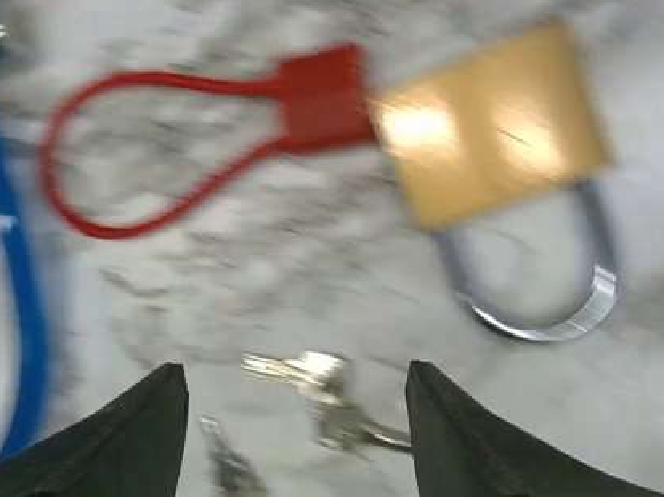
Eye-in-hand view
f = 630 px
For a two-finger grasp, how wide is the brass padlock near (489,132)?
To fit around the brass padlock near (489,132), the fingers should spread 2.5 inches.
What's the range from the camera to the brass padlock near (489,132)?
Looking through the camera, the brass padlock near (489,132) is about 8.0 inches away.
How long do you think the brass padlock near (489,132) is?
The real-world length of the brass padlock near (489,132) comes to approximately 4.0 inches.
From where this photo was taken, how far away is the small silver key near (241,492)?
From where the picture was taken, the small silver key near (241,492) is about 10.1 inches away.
